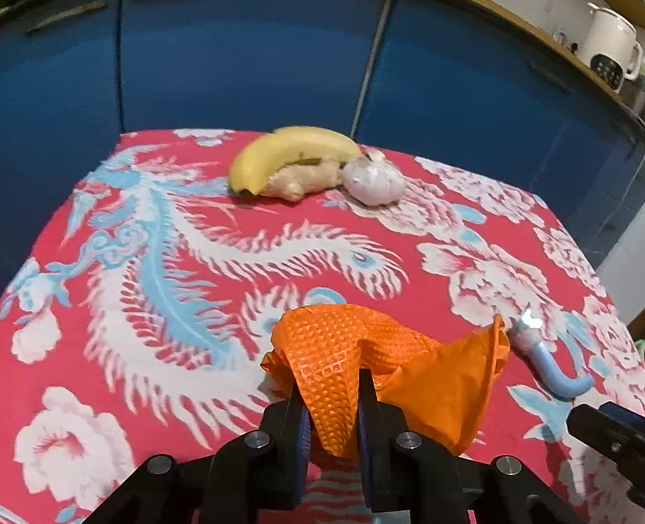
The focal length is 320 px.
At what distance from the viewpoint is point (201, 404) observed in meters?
0.129

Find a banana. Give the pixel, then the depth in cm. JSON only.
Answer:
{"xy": [292, 150], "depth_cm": 27.7}

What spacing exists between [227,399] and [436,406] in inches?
3.64

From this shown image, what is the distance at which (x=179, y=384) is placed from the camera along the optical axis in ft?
0.440

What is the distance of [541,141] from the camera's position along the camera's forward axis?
0.556m

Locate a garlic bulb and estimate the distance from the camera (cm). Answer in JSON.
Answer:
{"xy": [373, 179], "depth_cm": 25.2}

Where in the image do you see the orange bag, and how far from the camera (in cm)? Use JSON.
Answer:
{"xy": [385, 376], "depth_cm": 11.5}

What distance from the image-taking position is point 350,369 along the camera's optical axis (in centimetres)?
9.9

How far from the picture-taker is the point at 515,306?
0.213m

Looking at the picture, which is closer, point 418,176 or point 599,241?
point 418,176

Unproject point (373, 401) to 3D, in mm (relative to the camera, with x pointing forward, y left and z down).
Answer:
(88, -15, 41)

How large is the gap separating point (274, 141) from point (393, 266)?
0.148 meters

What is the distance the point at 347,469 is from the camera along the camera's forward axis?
11.8 cm

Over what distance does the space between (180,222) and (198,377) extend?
123 mm

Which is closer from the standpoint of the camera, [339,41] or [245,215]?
[245,215]

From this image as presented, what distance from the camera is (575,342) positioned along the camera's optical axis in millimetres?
197

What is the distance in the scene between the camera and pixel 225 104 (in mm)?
428

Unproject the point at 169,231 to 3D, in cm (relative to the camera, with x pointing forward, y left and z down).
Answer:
(21.0, 10.8, -2.3)

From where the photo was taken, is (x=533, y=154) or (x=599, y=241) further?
(x=599, y=241)

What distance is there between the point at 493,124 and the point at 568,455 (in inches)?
22.90
